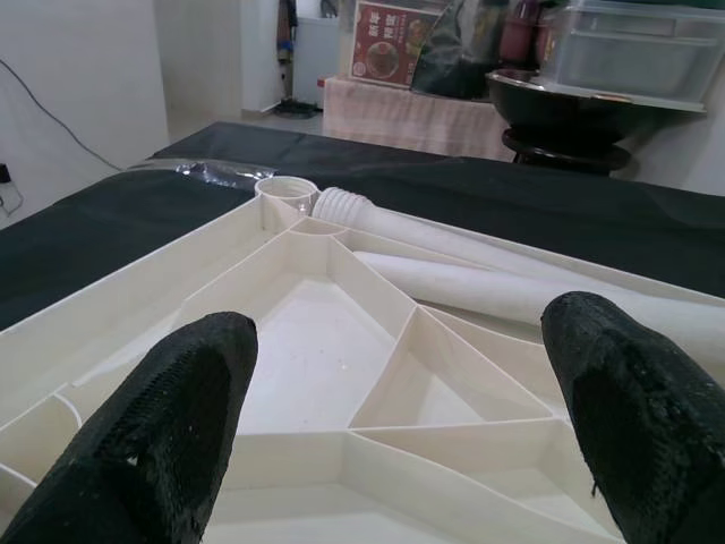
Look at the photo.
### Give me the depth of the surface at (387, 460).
approx. 18.3 centimetres

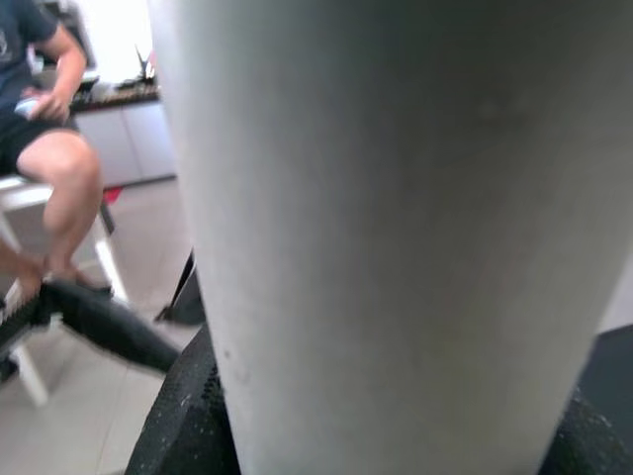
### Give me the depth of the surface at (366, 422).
approx. 5.5 centimetres

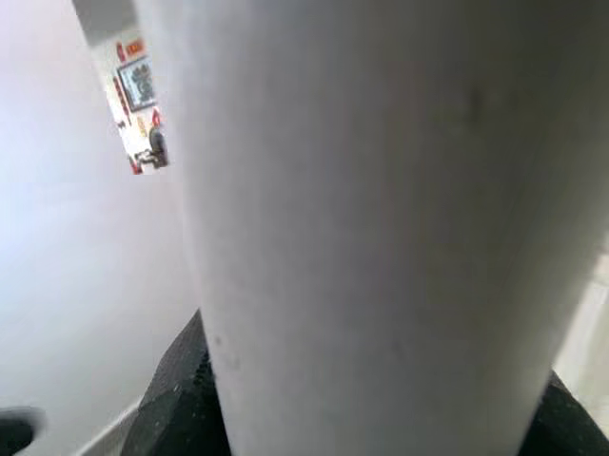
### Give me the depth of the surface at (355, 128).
approx. 4.2 centimetres

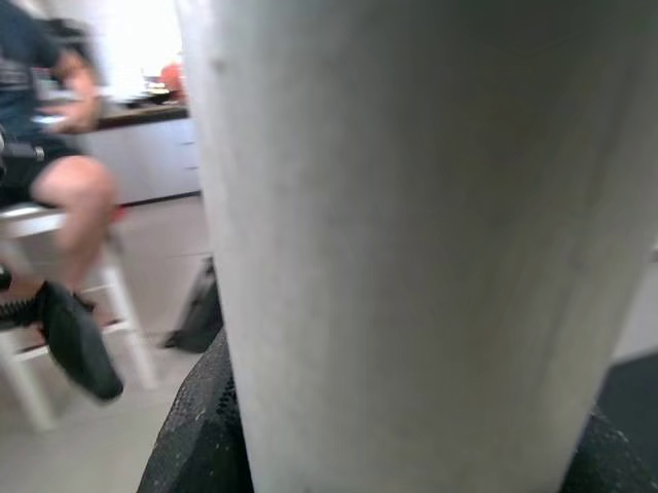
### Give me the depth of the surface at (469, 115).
approx. 4.1 centimetres

